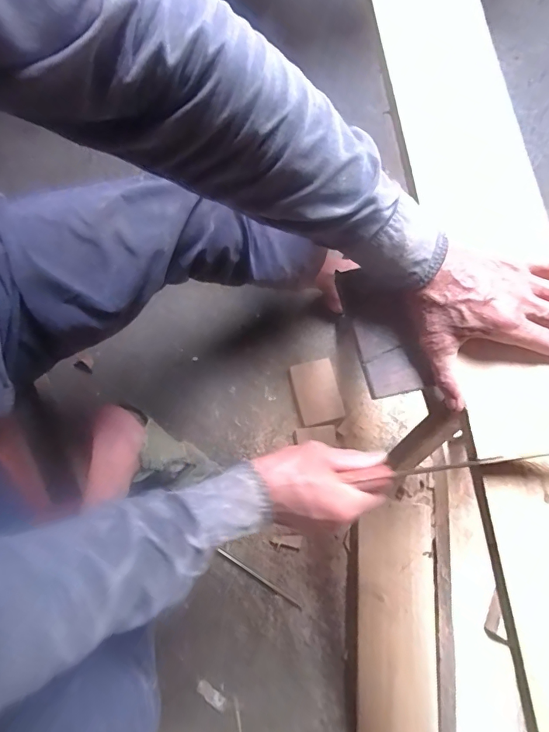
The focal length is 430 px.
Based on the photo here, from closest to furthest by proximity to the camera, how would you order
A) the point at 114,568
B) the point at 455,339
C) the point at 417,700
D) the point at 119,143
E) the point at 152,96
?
the point at 152,96 < the point at 119,143 < the point at 114,568 < the point at 455,339 < the point at 417,700

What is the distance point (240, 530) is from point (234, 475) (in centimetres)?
4.5

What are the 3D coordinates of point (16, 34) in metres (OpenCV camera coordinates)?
(-0.126, -0.162, 0.197)

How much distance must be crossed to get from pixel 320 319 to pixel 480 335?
0.56 m

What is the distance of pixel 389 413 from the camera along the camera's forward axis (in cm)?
88.3

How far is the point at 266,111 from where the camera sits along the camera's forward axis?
269 mm

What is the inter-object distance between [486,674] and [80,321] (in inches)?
33.08

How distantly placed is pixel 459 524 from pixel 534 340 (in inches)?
21.49

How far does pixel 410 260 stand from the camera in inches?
13.77

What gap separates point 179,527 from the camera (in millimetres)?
349

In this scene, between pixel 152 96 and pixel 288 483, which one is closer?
pixel 152 96

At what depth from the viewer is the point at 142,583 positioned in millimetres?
328

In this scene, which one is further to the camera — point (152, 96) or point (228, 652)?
point (228, 652)

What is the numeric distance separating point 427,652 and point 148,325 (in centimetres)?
77.7

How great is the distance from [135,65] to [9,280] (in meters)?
0.32

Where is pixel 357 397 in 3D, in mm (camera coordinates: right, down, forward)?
(166, 61, 877)

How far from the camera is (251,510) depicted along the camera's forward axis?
37.2cm

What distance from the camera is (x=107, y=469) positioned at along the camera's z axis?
26.20 inches

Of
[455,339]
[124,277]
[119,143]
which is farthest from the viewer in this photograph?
[124,277]

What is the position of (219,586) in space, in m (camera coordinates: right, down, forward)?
(-0.101, 0.397, 0.797)

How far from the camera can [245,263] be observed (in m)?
0.63

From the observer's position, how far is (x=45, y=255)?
0.47m

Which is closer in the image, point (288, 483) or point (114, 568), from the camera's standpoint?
point (114, 568)
